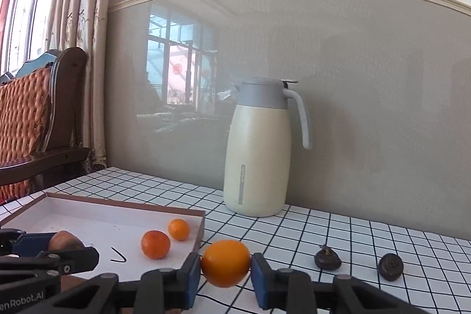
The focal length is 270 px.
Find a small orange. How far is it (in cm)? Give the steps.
Pixel: (225, 263)
Edge pixels: (225, 240), (225, 287)
Size in the image = 287 - 240 = 47 px
Physical size ~ 2.6 cm
Distance from the camera = focal length * physical size / size in the image = 270 * 2.6 / 47 = 14.9 cm
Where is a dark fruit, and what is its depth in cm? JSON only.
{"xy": [390, 266], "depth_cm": 33.9}
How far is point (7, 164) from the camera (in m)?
0.55
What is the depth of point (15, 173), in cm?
54.2
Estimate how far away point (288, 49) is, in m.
0.54
